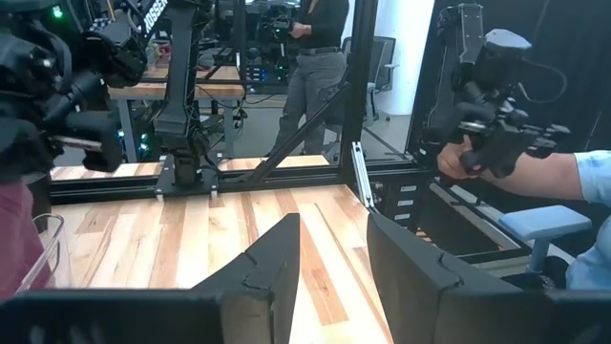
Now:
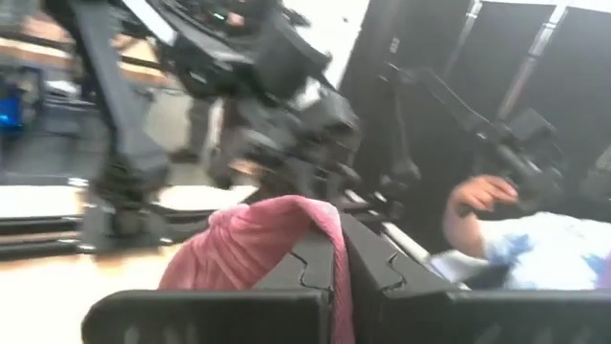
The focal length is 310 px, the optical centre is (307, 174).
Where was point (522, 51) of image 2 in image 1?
out of view
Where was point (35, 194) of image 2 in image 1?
[139, 166]
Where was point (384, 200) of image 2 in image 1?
[424, 153]
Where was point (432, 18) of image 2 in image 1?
out of view
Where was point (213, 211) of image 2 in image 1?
[256, 169]
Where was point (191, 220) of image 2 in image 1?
[237, 175]
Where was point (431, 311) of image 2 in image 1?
on the gripper
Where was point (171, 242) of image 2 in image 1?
[220, 189]
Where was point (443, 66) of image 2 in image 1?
[533, 20]
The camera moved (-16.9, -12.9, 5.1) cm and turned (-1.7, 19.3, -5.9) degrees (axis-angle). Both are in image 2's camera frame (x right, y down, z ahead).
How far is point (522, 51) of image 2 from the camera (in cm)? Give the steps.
Match in image 1: out of view, so can't triangulate
Depth by eye ≈ 171.2 cm
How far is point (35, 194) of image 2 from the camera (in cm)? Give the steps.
Match in image 1: (139, 166)
Lens distortion: small
Without the rotation = (139, 166) rotated by (1.7, -19.3, 5.9) degrees = (-32, 124)
Parallax in y = 124 - 194 = -70 px
Pixels from centre = 124 - 174 = -50 px
Depth = (focal length · move down - pixels from centre · move ahead) / parallax = (310 · (-12.9) - (-50) · 5.1) / (-70) = (-3999 - (-255)) / (-70) = -3744 / (-70) = 53.5 cm
